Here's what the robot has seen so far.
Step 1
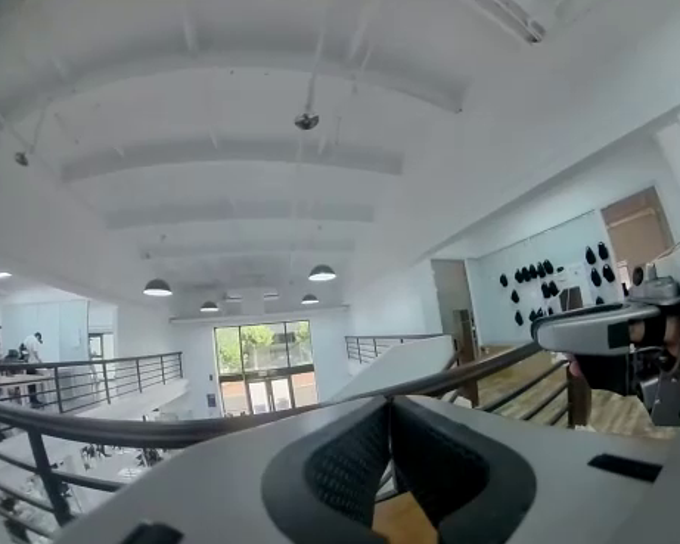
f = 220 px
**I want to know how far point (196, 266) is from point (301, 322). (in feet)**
The segment joining point (196, 266) and point (301, 322) has a length of 10.8 feet.

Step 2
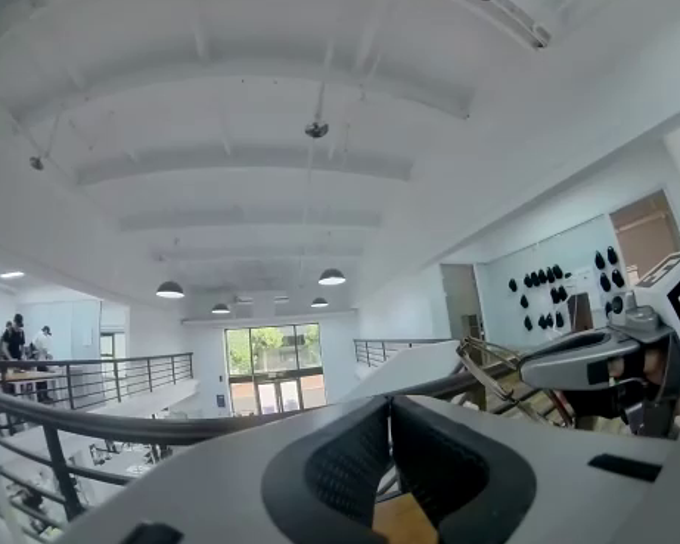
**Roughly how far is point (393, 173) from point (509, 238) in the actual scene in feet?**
The vector from point (393, 173) to point (509, 238) has a length of 7.1 feet.

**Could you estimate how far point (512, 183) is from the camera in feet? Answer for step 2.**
The distance between the lens and point (512, 183) is 5.6 feet.

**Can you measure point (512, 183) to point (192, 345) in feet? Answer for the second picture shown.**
From point (512, 183) to point (192, 345) it is 27.5 feet.

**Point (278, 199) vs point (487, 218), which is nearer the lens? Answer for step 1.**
Between point (278, 199) and point (487, 218), the one more in the foreground is point (487, 218).

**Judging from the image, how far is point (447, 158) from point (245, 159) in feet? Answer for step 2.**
The real-world distance between point (447, 158) and point (245, 159) is approximately 9.0 feet.

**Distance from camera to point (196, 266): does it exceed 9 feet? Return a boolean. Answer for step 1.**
true

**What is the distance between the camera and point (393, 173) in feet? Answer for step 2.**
The depth of point (393, 173) is 11.1 feet.

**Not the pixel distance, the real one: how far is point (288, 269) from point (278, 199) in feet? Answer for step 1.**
The direct distance between point (288, 269) and point (278, 199) works out to 8.6 feet.

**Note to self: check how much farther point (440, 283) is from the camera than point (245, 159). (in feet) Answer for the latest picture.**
The range offset of point (440, 283) beyond point (245, 159) is 2.1 feet.

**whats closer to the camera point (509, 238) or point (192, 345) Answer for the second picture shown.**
Of point (192, 345) and point (509, 238), the one nearer the lens is point (509, 238).

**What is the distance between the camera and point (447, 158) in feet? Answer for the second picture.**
The estimated depth of point (447, 158) from the camera is 8.4 feet.

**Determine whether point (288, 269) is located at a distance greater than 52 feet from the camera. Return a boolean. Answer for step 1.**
false

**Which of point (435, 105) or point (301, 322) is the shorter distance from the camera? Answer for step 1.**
Of point (301, 322) and point (435, 105), the one nearer the lens is point (435, 105).

